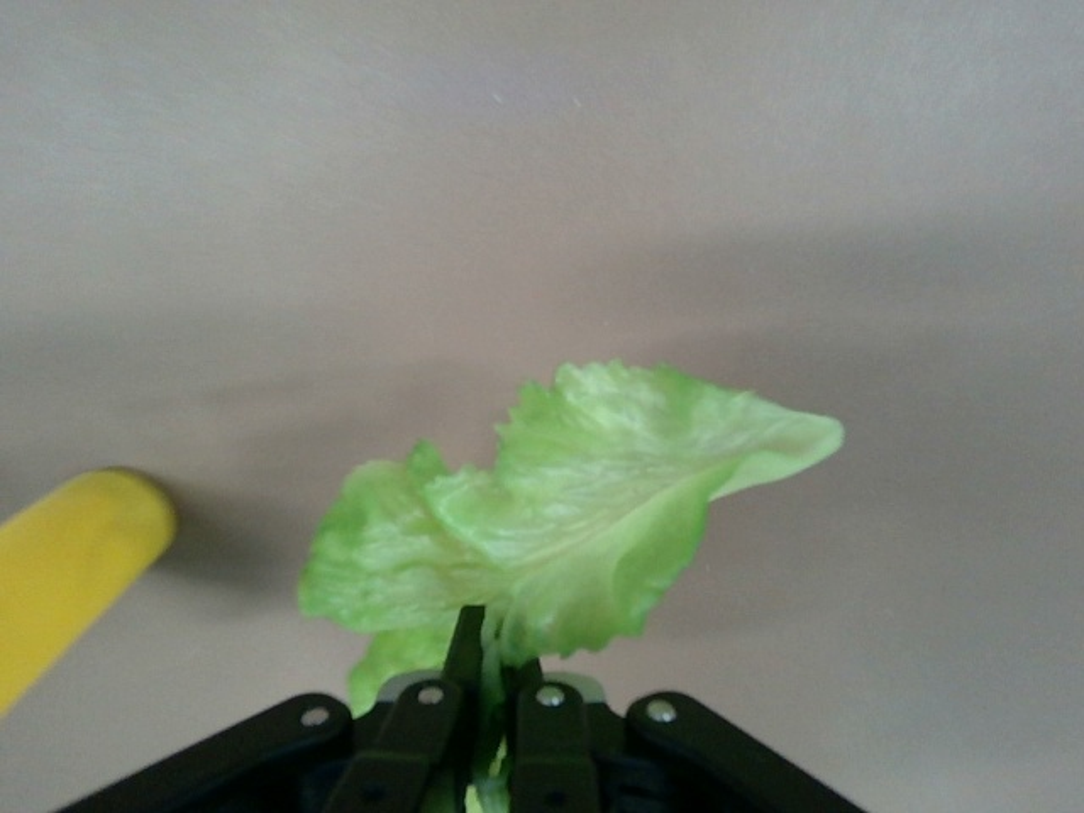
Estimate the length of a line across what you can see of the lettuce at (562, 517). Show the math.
Real span ≈ 12.9 cm
Opposite edges: (345, 625), (784, 408)
Span in the image = √((784 − 345)² + (625 − 408)²) = 490 px
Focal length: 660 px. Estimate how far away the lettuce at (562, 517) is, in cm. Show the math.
Distance = focal length × real span ÷ span in the image = 660 × 12.9 ÷ 490 = 17.4 cm
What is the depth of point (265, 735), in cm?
10.5
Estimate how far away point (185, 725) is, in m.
0.327
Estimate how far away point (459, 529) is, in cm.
16.8
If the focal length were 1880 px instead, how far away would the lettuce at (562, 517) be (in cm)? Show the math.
Distance = focal length × real span ÷ span in the image = 1880 × 12.9 ÷ 490 = 49.5 cm
